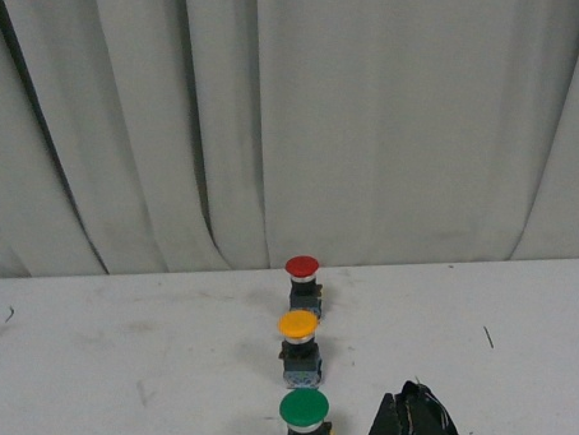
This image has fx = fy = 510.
Input: Moving your eyes downward from the top of the picture, which do you hit first: the yellow button at pixel (300, 324) or the green button at pixel (305, 407)?
1: the yellow button
2: the green button
Output: 1: the yellow button
Input: If the photo is revealed on screen with an upward wipe, which of the green button at pixel (305, 407) or the yellow button at pixel (300, 324) shows up first?
1: the yellow button
2: the green button
Output: 2: the green button
